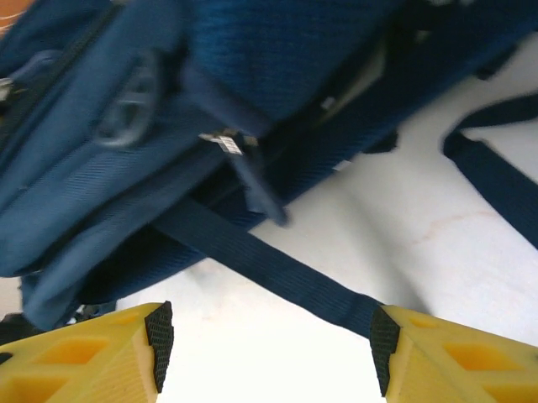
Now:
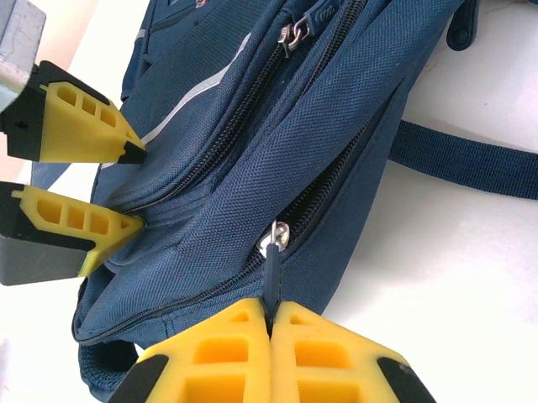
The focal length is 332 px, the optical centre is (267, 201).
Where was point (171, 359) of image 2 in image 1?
on the gripper
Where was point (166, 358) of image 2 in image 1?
on the gripper
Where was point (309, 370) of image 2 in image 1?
on the gripper
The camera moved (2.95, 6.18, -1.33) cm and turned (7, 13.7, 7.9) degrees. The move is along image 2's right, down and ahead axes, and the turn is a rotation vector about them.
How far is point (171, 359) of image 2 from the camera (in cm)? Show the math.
Match in image 1: it moves with the camera, so can't triangulate
Depth by eye ~ 6.2 cm
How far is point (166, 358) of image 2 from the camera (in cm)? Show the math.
Match in image 1: it moves with the camera, so can't triangulate
Depth by eye ~ 6.3 cm
